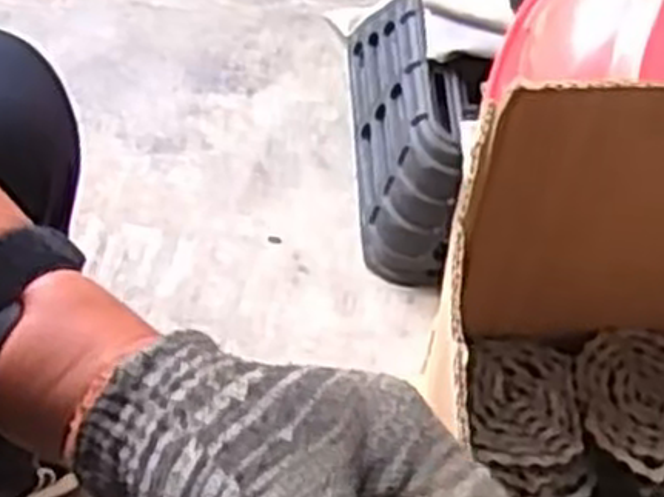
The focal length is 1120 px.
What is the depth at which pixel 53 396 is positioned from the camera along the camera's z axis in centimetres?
35.5

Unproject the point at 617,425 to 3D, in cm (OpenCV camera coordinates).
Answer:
(18.0, 11.1, 73.5)

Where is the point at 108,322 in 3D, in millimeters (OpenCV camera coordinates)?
(-73, 24, 367)

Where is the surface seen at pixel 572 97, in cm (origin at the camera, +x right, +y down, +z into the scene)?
(12.0, -7.6, 56.4)

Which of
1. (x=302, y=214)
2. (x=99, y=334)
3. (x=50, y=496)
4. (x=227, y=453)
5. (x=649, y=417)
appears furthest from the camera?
(x=302, y=214)

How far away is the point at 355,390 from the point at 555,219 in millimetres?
333

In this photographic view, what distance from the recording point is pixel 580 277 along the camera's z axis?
2.320ft

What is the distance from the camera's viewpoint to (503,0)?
86.4cm

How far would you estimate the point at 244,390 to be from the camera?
342mm

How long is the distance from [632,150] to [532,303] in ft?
0.55

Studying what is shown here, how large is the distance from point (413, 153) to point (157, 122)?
26.1 cm

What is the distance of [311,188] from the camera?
98.5 centimetres

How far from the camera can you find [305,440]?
0.33 metres

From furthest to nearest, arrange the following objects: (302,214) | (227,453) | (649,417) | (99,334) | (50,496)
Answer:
1. (302,214)
2. (50,496)
3. (649,417)
4. (99,334)
5. (227,453)

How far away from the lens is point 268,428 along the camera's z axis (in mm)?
331

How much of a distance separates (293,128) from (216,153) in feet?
0.25

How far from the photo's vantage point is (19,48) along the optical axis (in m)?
0.48

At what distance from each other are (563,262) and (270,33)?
0.48 metres

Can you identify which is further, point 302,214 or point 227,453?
point 302,214

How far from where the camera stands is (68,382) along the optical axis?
353mm

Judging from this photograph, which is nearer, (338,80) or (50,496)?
(50,496)

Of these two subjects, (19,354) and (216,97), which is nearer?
(19,354)
